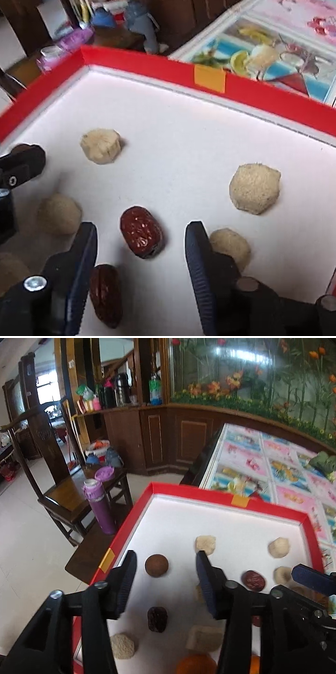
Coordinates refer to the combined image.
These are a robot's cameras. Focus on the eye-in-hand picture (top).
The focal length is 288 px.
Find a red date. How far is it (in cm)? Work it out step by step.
Position in the image: (141, 231)
Edges: (128, 208), (155, 254)
Span in pixels = √((155 − 128)² + (254 − 208)²) = 53 px
Actual span ≈ 2.7 cm
Depth = focal length × actual span / span in pixels = 288 × 2.7 / 53 = 14.7 cm
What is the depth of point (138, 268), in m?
0.14
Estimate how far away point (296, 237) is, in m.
0.13
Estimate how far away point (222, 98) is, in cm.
19.5
